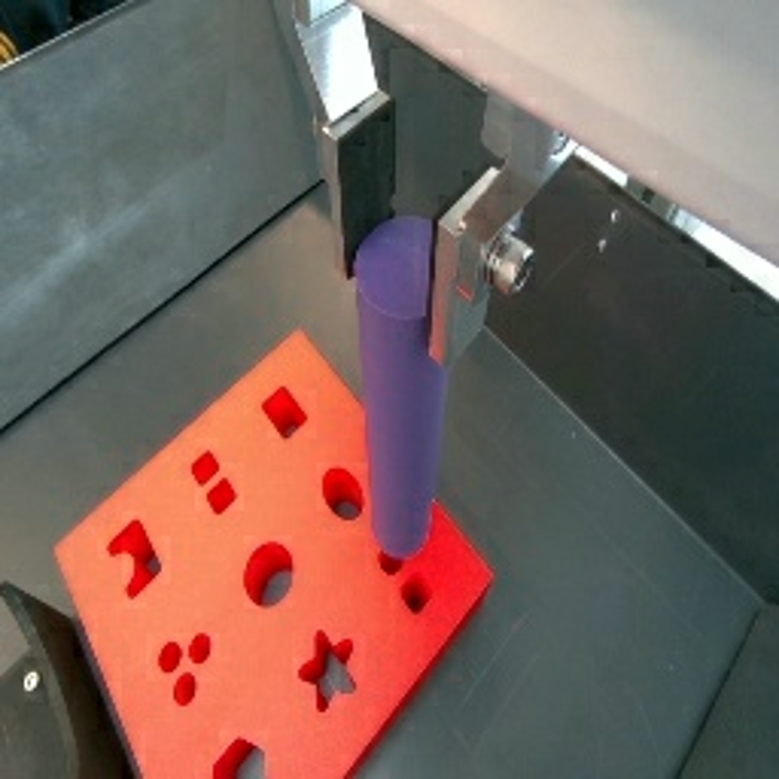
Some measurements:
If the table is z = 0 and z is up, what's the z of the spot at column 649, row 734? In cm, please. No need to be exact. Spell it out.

Zero centimetres.

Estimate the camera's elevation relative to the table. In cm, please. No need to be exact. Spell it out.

Thirty-eight centimetres.

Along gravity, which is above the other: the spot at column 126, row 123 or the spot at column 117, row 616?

The spot at column 126, row 123.

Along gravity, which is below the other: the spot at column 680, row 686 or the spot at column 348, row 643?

The spot at column 680, row 686.

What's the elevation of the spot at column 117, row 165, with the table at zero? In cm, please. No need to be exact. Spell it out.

Eight centimetres.

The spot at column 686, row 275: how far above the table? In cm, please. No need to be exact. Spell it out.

Fifteen centimetres.

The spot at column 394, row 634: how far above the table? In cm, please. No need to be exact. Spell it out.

Five centimetres.

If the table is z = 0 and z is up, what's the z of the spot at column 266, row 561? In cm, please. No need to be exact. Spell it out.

Three centimetres.

